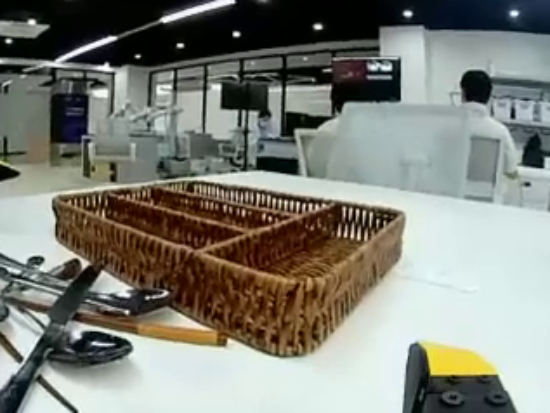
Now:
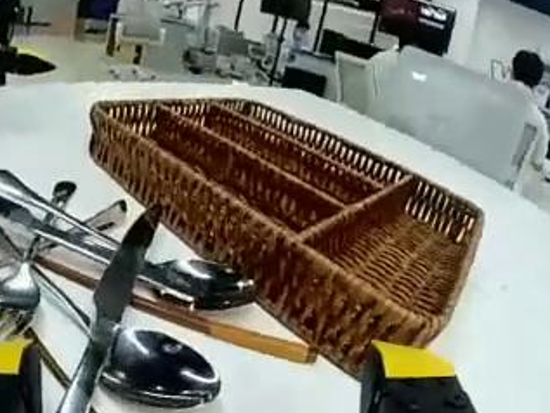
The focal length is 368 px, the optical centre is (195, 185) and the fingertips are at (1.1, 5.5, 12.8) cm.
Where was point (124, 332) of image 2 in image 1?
[70, 333]
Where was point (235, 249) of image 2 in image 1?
[158, 275]
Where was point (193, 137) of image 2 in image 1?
[139, 214]
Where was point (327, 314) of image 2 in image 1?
[229, 304]
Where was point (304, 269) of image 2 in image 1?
[204, 272]
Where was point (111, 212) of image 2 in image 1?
[68, 266]
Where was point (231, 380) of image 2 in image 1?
[151, 359]
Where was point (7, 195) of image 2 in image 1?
out of view
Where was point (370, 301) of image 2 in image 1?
[251, 280]
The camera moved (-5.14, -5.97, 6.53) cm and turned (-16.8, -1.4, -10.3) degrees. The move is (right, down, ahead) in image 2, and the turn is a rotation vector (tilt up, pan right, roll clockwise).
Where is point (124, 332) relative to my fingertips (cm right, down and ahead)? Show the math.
Same point in image 1: (70, 333)
Lens distortion: noticeable, but triangulation still works here
Without the rotation = (70, 333) rotated by (16.8, 1.4, 10.3) degrees = (74, 196)
Disparity in y = 196 − 332 = -136 px
Pixels from centre = 196 − 185 = 11 px
Depth = (focal length × move down − pixels from centre × move ahead) / disparity = (368 × (-5.97) − 11 × 6.53) / (-136) = (-2196.96 − 71.83) / (-136) = -2268.79 / (-136) = 16.7 cm
Right of the camera ≈ -3.5 cm
Down from the camera ≈ 7.2 cm
From the fingertips = (right, down, depth) − fingertips = (-3.5, 7.2, 16.7) − (1.1, 5.5, 12.8) = (-4.6, 1.7, 3.9) cm
Would the fingertips close on that exact spot? no
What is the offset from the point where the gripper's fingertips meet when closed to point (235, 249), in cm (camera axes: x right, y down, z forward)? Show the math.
Same point in image 1: (158, 275)
Lens distortion: small
Without the rotation = (158, 275) rotated by (16.8, 1.4, 10.3) degrees = (162, 159)
Disparity in y = 159 − 249 = -90 px
Pixels from centre = 159 − 185 = -26 px
Depth = (focal length × move down − pixels from centre × move ahead) / disparity = (368 × (-5.97) − (-26) × 6.53) / (-90) = (-2196.96 − (-169.78)) / (-90) = -2027.18 / (-90) = 22.5 cm
Right of the camera = (x − centre x) × depth / focal length = (235 − 195) × 22.5 / 368 = 2.4 cm
Down from the camera = (y − centre y) × depth / focal length = (249 − 185) × 22.5 / 368 = 3.9 cm
From the fingertips = (right, down, depth) − fingertips = (2.4, 3.9, 22.5) − (1.1, 5.5, 12.8) = (1.3, -1.6, 9.7) cm
Would the fingertips close on that exact spot? no
